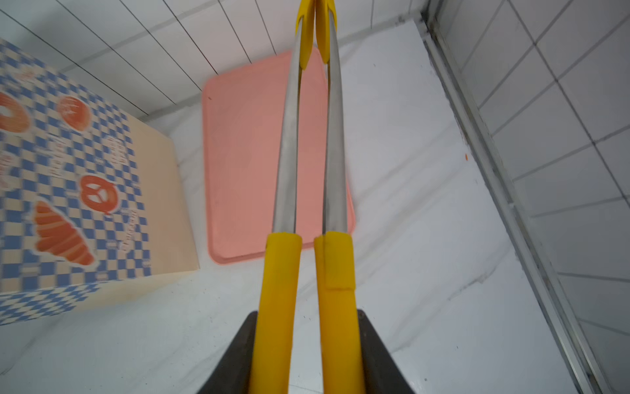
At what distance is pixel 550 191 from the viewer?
0.316 m

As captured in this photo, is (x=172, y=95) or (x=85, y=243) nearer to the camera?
(x=85, y=243)

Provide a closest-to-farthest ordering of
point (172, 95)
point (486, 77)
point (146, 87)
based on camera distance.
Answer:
point (486, 77), point (146, 87), point (172, 95)

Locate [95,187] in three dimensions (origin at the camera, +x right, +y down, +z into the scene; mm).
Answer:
(-274, -11, 286)

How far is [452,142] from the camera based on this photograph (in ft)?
1.194

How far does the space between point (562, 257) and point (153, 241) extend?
0.599 m

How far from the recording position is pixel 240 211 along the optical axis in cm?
41.4

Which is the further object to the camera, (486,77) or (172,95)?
(172,95)

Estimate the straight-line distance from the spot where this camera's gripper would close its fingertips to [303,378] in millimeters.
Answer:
314

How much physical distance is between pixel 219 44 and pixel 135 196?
0.306 meters

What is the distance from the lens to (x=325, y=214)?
76mm

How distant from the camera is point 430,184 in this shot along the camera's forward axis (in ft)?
1.172

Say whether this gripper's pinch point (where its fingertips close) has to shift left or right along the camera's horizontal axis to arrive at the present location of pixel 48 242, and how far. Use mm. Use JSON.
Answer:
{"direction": "left", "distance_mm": 259}

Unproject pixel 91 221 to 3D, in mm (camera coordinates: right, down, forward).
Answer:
(-260, 27, 266)

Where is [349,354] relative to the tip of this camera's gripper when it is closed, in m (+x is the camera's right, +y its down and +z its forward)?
(0.012, -0.009, -0.032)

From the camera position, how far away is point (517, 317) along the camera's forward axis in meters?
0.295

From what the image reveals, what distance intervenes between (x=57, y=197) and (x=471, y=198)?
0.539 metres

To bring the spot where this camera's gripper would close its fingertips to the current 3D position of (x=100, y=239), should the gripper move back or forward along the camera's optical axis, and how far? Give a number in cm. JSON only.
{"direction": "forward", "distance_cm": 17.1}

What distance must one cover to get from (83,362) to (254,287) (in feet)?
1.204

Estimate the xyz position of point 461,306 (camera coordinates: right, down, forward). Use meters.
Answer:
(0.220, 0.144, 0.312)

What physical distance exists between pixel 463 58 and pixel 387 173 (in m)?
0.260

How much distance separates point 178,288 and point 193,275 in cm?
3.6

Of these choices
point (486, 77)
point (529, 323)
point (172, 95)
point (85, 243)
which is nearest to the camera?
point (85, 243)

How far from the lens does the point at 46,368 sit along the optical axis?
0.432 metres

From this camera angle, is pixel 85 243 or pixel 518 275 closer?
pixel 85 243

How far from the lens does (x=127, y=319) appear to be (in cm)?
41.7

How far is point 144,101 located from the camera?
51.2 cm
